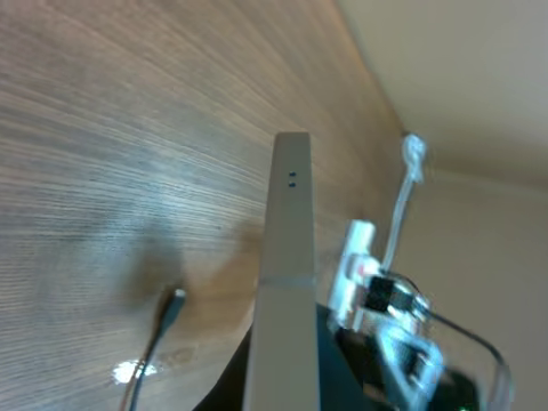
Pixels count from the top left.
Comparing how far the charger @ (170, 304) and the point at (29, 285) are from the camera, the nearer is the point at (29, 285).
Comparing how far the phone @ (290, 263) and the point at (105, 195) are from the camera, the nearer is the phone @ (290, 263).
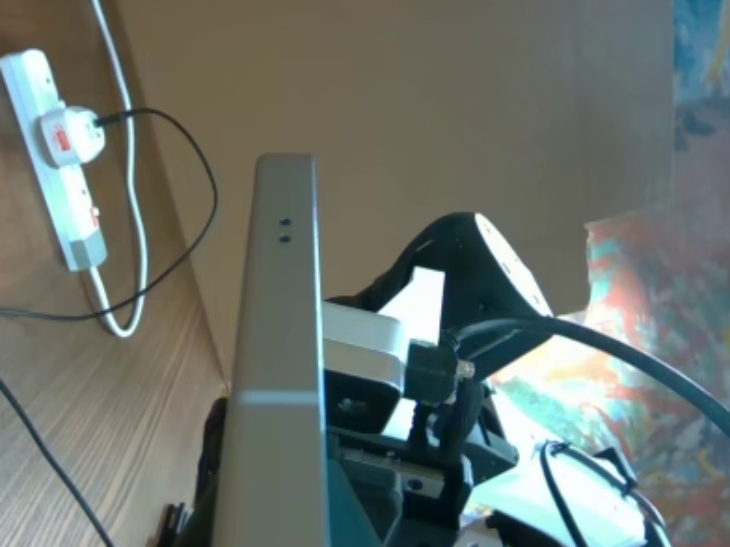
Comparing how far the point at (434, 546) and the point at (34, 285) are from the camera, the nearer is the point at (434, 546).
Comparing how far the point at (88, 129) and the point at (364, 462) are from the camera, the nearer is the point at (364, 462).
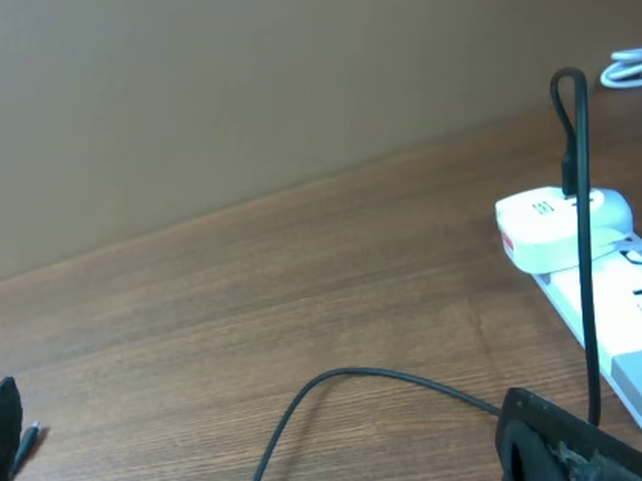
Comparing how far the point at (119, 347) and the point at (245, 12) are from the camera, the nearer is the point at (119, 347).
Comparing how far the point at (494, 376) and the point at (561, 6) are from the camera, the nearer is the point at (494, 376).
